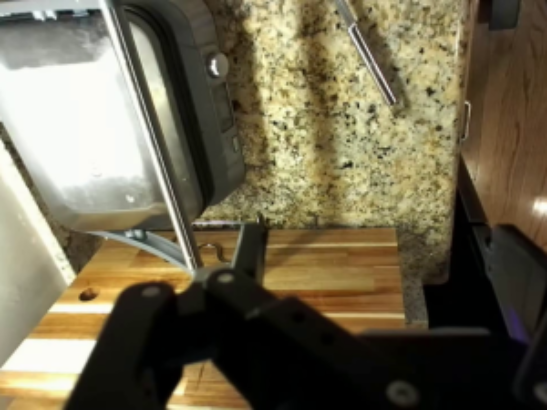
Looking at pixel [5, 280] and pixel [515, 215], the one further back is pixel [515, 215].
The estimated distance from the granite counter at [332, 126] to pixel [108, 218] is 35 centimetres.
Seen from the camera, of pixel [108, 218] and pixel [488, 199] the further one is pixel [488, 199].
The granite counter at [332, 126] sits 62 centimetres from the camera.
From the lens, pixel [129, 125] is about 50 centimetres away.
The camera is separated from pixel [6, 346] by 64 centimetres.
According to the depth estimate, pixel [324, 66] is 57 centimetres from the camera.
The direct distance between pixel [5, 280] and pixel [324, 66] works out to 56 centimetres.
